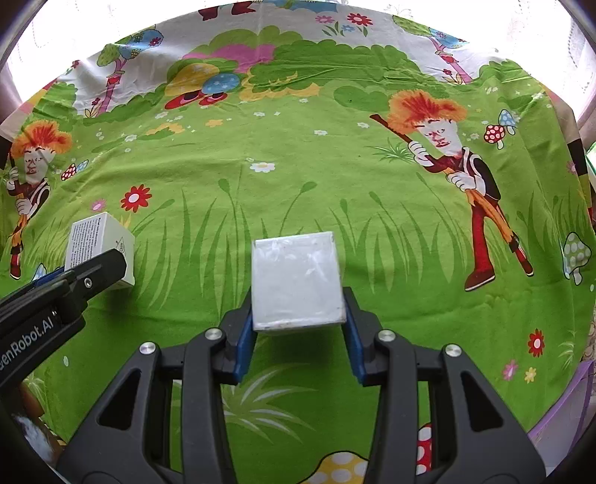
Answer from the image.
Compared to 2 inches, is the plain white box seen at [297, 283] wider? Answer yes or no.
No.
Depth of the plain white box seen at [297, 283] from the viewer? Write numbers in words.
Four inches.
